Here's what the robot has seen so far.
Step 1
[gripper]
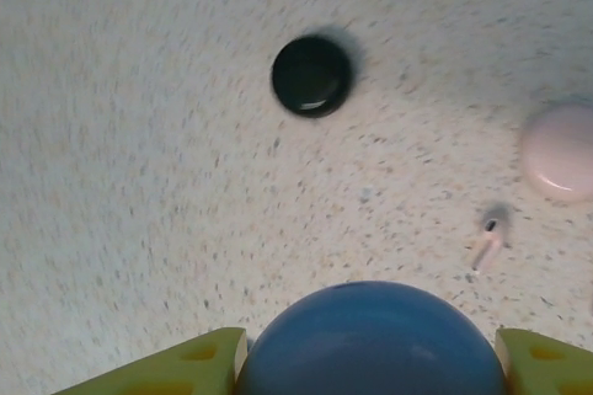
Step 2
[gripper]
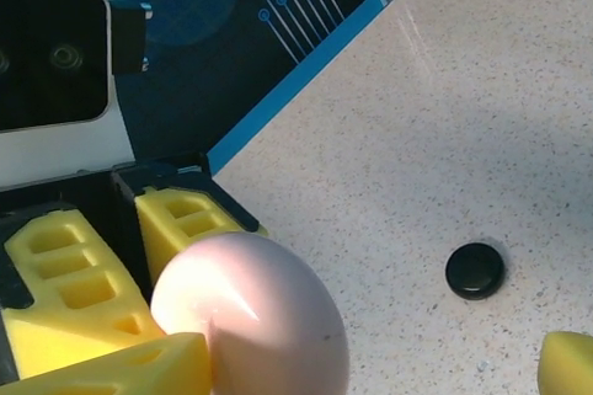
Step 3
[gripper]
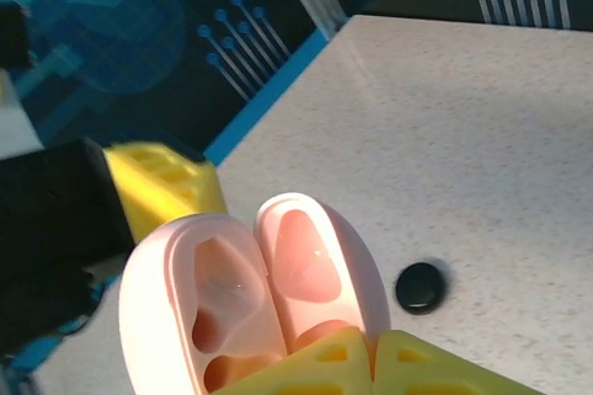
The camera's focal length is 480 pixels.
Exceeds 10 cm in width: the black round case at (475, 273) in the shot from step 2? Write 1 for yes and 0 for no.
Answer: 0
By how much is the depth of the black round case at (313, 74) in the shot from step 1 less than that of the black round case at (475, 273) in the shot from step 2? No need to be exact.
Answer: 12 cm
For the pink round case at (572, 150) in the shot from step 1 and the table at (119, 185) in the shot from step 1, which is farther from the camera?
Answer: The table
